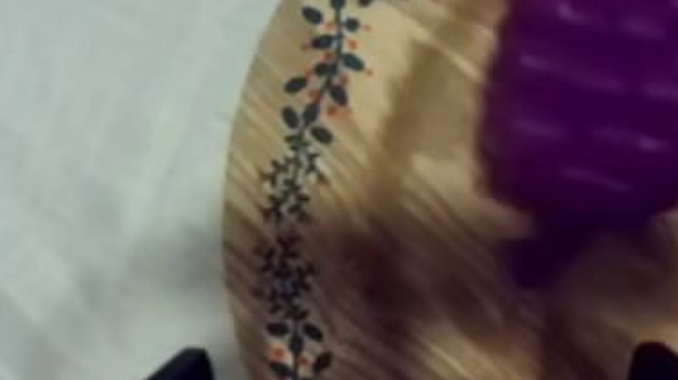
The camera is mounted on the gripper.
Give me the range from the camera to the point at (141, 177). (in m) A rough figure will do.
About 0.28 m
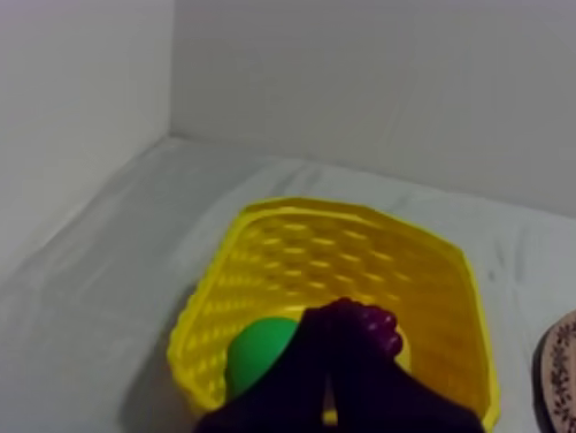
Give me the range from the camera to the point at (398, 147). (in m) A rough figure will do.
About 0.63 m
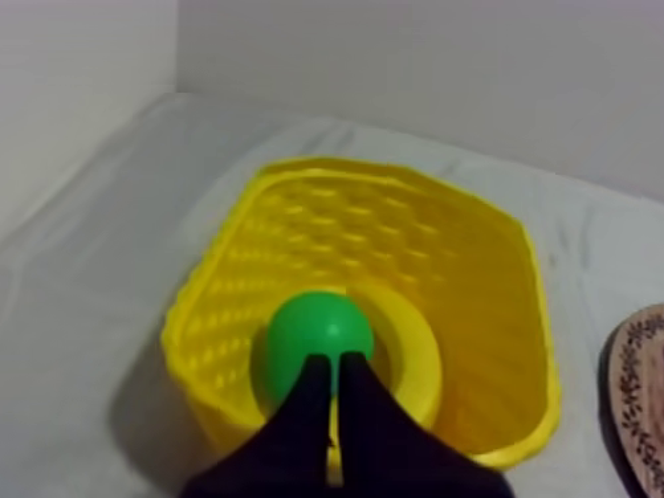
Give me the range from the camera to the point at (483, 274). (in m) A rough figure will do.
About 0.34 m
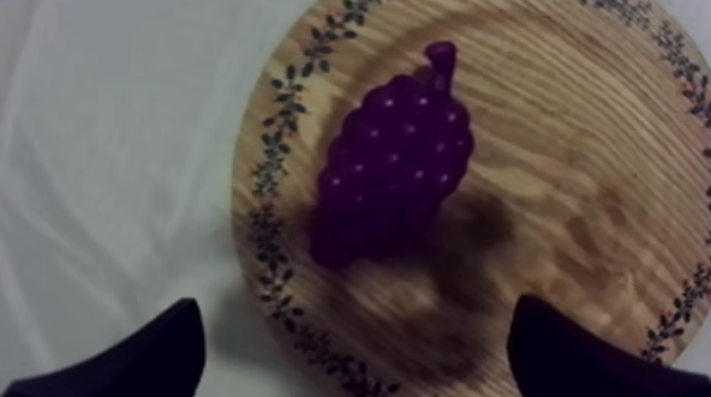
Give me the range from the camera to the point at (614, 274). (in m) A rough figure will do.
About 0.26 m
